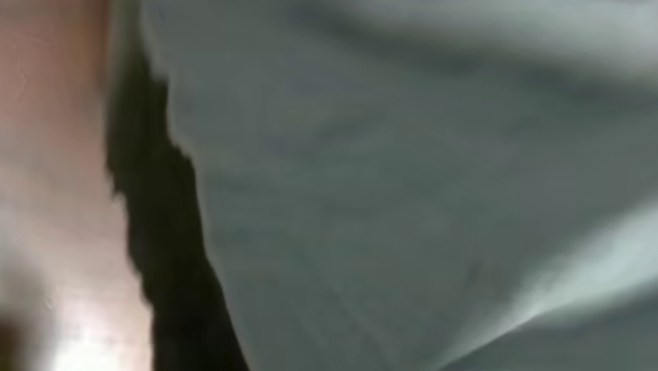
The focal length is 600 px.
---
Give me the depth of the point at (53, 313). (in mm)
251
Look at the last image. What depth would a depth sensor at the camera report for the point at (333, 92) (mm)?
263
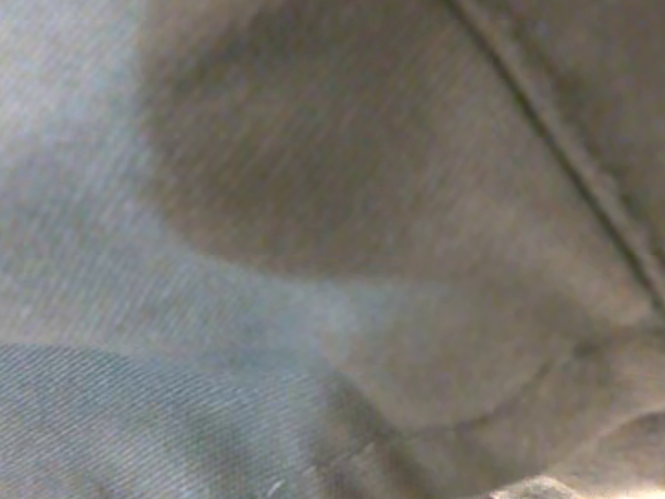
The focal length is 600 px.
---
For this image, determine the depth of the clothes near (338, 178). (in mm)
68
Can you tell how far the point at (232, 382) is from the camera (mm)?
81
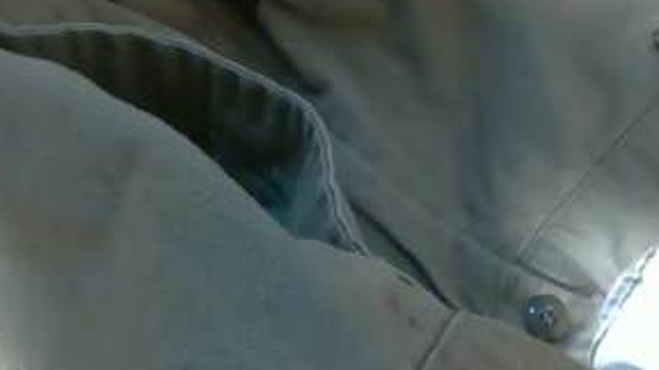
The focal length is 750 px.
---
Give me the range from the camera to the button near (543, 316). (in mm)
269
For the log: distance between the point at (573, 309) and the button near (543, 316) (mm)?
12
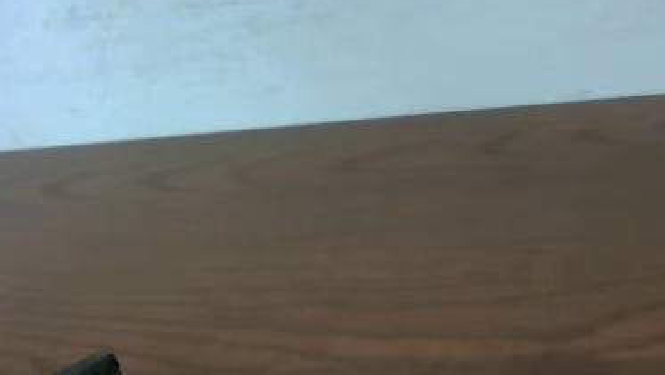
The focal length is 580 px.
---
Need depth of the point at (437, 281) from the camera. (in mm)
371
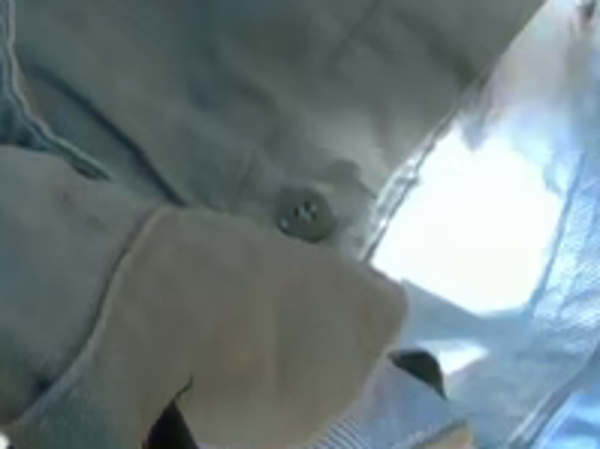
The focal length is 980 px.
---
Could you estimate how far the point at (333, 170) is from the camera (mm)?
293
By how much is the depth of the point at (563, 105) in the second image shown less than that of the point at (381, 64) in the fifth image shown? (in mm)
224
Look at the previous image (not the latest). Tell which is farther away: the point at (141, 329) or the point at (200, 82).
point at (200, 82)
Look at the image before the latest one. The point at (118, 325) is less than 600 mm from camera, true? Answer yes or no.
Yes
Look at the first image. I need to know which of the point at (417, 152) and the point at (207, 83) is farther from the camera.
point at (417, 152)
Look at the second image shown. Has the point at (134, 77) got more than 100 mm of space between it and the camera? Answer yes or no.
No
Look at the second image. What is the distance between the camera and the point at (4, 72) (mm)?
65
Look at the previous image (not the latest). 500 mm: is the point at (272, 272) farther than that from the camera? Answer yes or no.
No
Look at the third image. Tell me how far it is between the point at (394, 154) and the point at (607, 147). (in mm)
81
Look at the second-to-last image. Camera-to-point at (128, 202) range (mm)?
558
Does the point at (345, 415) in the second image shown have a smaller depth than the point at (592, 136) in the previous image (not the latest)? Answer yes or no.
Yes
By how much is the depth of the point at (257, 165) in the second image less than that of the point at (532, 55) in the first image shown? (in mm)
240
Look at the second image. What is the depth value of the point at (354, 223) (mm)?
70
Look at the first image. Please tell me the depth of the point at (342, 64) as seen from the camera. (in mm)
267
